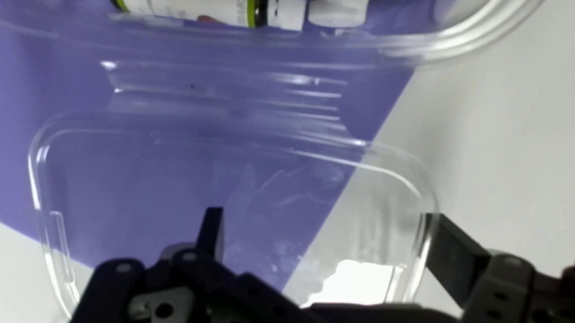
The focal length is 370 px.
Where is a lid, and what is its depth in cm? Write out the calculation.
Location: (415, 31)
Edges: (34, 34), (504, 34)
Size in pixels = 504 - 34 = 470 px
Real size: about 21.1 cm
Distance from the camera = focal length * real size / size in pixels = 370 * 21.1 / 470 = 16.6 cm
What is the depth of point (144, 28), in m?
0.170
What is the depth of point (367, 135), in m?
0.170
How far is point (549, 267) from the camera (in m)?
0.174
